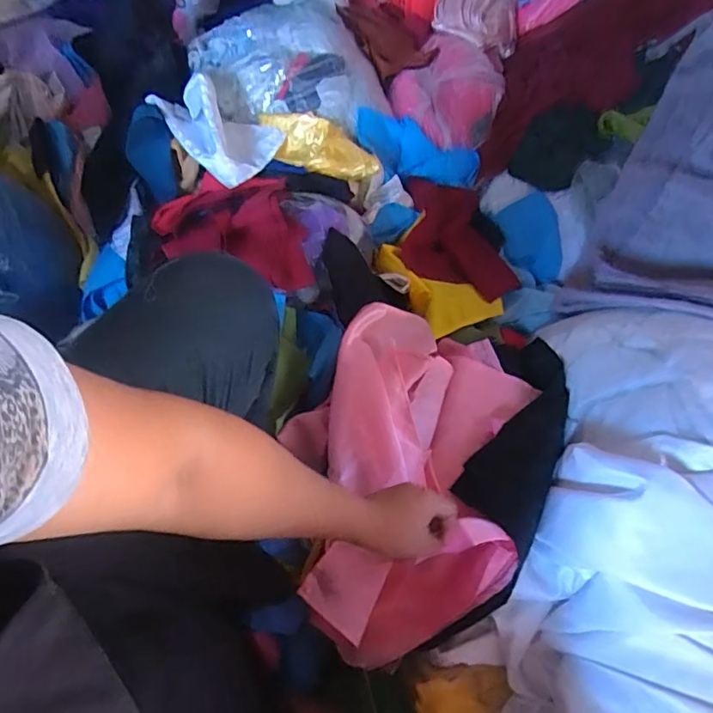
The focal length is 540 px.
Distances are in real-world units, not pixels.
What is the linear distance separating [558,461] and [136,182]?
87.5cm

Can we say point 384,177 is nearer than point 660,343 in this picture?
No

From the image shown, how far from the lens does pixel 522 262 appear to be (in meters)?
0.996

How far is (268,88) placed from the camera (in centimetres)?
104.7

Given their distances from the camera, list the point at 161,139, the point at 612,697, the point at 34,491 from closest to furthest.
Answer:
the point at 34,491 → the point at 612,697 → the point at 161,139

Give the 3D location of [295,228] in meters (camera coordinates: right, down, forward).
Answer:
(-0.097, -0.201, 0.845)

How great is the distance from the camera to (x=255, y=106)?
3.462 feet

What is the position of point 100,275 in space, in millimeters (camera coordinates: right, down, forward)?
(-460, -146, 964)

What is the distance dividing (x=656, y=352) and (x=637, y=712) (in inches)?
17.03

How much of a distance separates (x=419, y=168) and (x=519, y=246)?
0.259 meters

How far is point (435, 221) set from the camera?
1.065 meters

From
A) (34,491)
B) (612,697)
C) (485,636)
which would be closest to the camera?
(34,491)

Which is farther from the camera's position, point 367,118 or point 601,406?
point 367,118

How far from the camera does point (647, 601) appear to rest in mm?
540

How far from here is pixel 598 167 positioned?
39.55 inches

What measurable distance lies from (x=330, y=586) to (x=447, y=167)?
0.832 metres

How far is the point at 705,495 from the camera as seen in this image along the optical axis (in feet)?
1.835

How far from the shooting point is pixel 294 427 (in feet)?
2.324

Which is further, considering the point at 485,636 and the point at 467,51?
the point at 467,51

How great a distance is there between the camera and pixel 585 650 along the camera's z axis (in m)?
0.570

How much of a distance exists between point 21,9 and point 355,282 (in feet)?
3.443

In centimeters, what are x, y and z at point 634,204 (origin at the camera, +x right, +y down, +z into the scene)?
(47.8, -26.1, 92.5)

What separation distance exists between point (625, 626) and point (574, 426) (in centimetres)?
26.0
